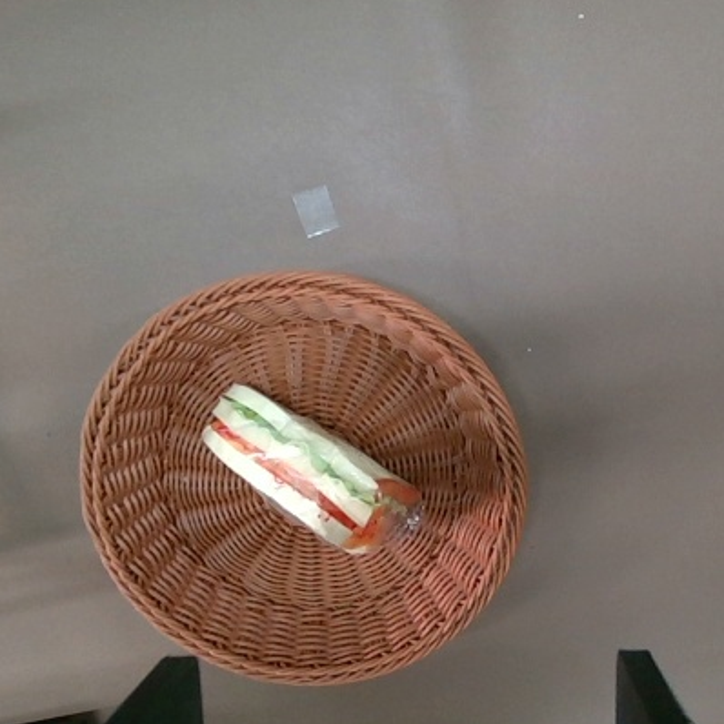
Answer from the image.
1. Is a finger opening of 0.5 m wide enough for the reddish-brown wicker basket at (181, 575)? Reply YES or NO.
YES
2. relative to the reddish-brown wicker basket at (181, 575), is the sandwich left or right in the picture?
right
